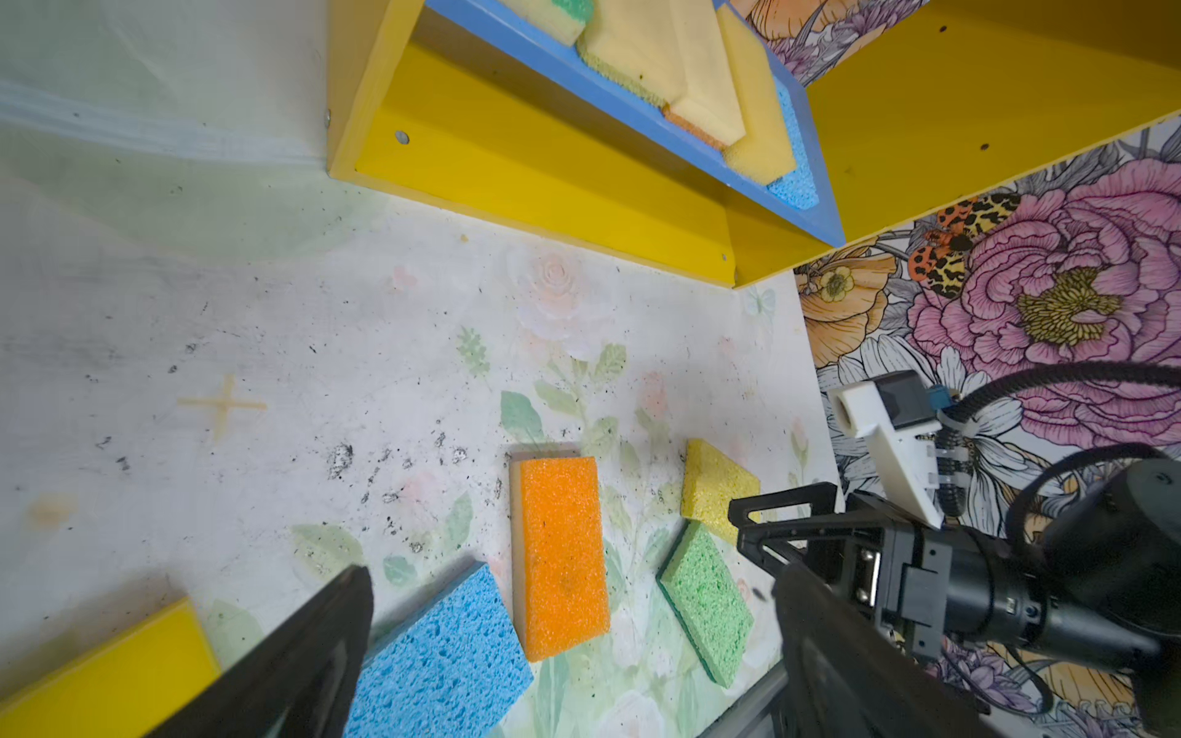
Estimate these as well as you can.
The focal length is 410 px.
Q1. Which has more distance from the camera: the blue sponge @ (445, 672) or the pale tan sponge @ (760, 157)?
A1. the pale tan sponge

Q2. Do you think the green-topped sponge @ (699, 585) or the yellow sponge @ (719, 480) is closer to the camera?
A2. the green-topped sponge

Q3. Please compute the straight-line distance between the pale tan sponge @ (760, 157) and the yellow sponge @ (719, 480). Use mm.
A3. approximately 291 millimetres

